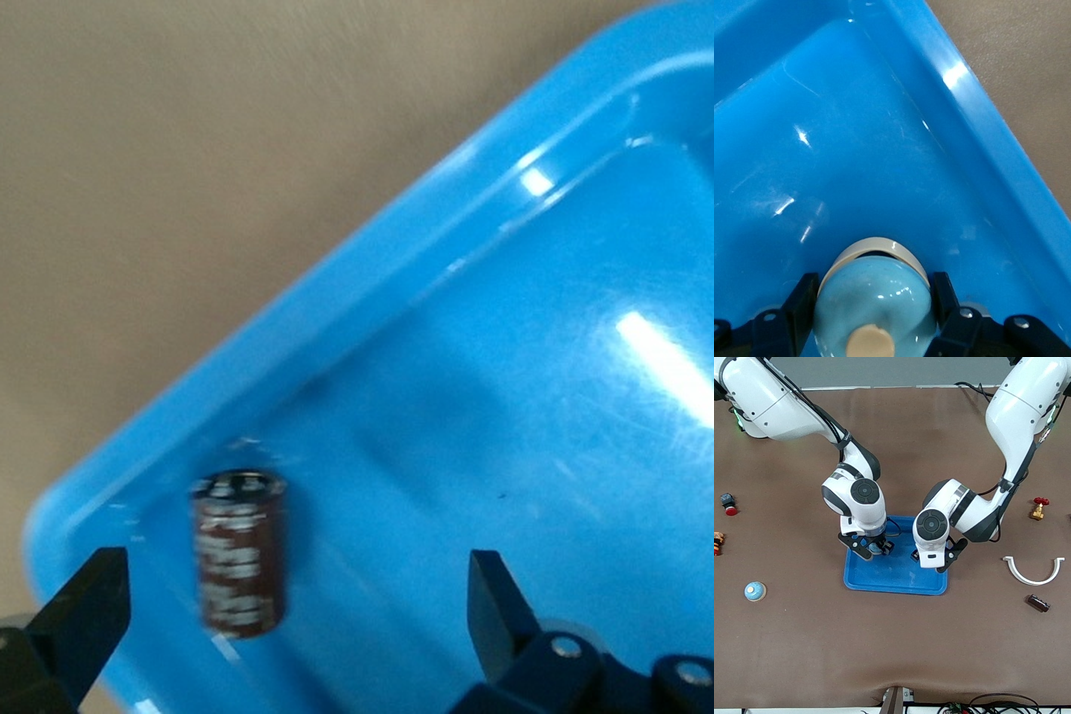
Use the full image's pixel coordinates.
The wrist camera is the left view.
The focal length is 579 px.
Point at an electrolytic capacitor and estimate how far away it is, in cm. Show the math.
Location: (238, 552)
Opposite edges: (239, 469), (239, 638)
Size in pixels = 638 - 469 = 169 px
Physical size: about 5.0 cm
Depth = focal length * physical size / size in pixels = 579 * 5.0 / 169 = 17.1 cm
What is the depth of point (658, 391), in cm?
16.1
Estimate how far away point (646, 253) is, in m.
0.154
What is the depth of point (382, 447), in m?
0.183
